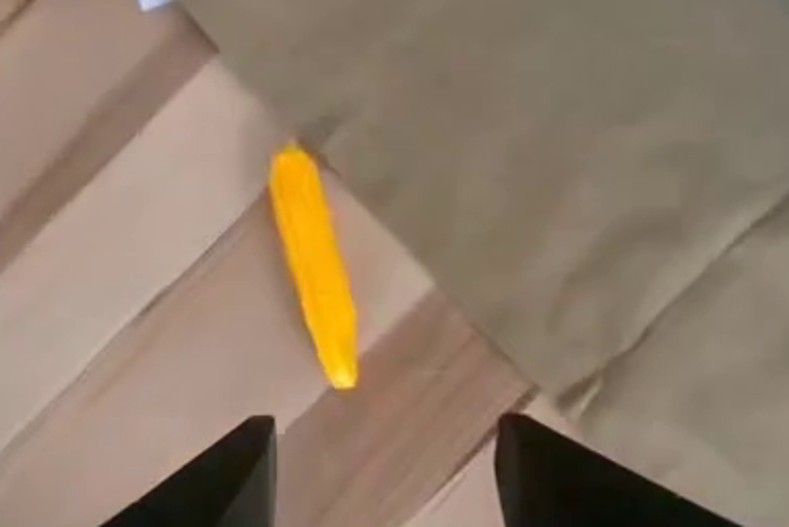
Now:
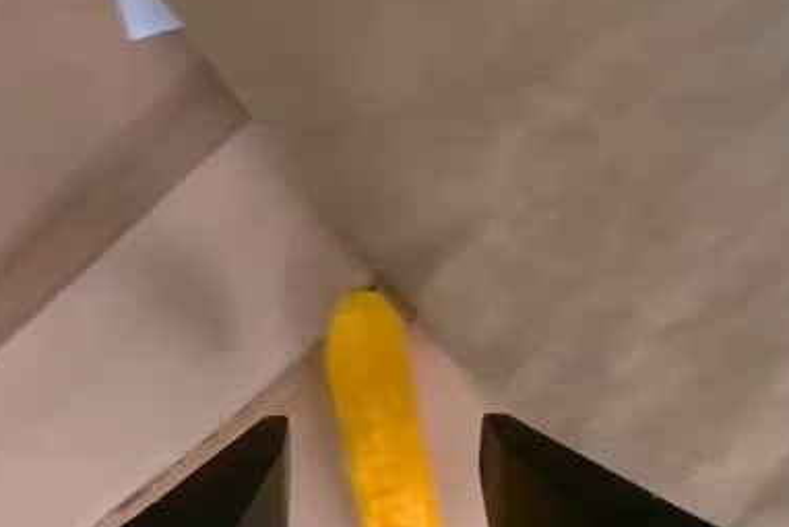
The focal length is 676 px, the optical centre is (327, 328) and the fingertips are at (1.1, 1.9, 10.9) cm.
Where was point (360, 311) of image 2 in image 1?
[285, 154]
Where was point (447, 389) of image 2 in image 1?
[349, 208]
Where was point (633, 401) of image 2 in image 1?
[473, 218]
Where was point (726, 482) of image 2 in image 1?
[545, 267]
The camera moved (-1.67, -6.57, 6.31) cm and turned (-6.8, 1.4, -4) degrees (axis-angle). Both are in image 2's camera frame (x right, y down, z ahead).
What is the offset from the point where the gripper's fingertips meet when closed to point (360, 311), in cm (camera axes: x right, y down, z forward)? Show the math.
In image 1: (285, 154)
Lens distortion: small
Corrected for the turn = (285, 154) rotated by (6.8, -1.4, 4) degrees = (282, 62)
Disparity in y = 62 - 311 = -249 px
Pixels from centre = 62 - 328 = -266 px
Depth = (focal length * move down - pixels from centre * move ahead) / disparity = (676 * (-6.57) - (-266) * 6.31) / (-249) = (-4441.32 - (-1678.46)) / (-249) = -2762.86 / (-249) = 11.1 cm
Right of the camera = (x - centre x) * depth / focal length = (360 - 327) * 11.1 / 676 = 0.5 cm
Down from the camera = (y - centre y) * depth / focal length = (311 - 328) * 11.1 / 676 = -0.3 cm
From the fingertips = (right, down, depth) - fingertips = (0.5, -0.3, 11.1) - (1.1, 1.9, 10.9) = (-0.6, -2.2, 0.2) cm
If I closed now, would that point be between the fingertips? no
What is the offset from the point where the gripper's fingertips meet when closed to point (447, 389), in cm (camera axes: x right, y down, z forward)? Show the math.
In image 1: (349, 208)
Lens distortion: small
Corrected for the turn = (349, 208) rotated by (6.8, -1.4, 4) degrees = (344, 125)
Disparity in y = 125 - 389 = -264 px
Pixels from centre = 125 - 328 = -203 px
Depth = (focal length * move down - pixels from centre * move ahead) / disparity = (676 * (-6.57) - (-203) * 6.31) / (-264) = (-4441.32 - (-1280.93)) / (-264) = -3160.39 / (-264) = 12.0 cm
Right of the camera = (x - centre x) * depth / focal length = (447 - 327) * 12.0 / 676 = 2.1 cm
Down from the camera = (y - centre y) * depth / focal length = (389 - 328) * 12.0 / 676 = 1.1 cm
From the fingertips = (right, down, depth) - fingertips = (2.1, 1.1, 12.0) - (1.1, 1.9, 10.9) = (1.0, -0.8, 1.1) cm
If I closed now, would that point be between the fingertips? maybe
